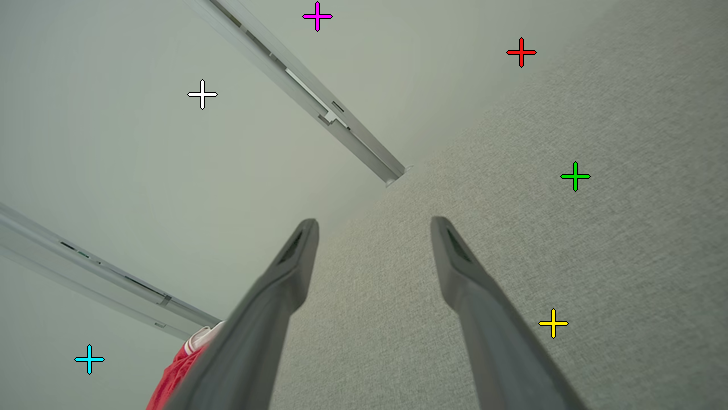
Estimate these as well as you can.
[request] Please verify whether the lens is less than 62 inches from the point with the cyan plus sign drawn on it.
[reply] Yes
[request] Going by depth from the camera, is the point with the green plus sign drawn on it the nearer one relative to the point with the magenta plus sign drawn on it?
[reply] Yes
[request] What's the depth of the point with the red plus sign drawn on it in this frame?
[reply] 24.5 inches
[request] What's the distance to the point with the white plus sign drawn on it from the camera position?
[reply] 27.7 inches
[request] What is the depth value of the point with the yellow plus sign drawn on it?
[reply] 6.7 inches
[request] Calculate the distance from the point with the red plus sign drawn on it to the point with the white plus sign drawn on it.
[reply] 30.4 inches
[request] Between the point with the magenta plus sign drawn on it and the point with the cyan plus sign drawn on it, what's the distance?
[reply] 51.2 inches
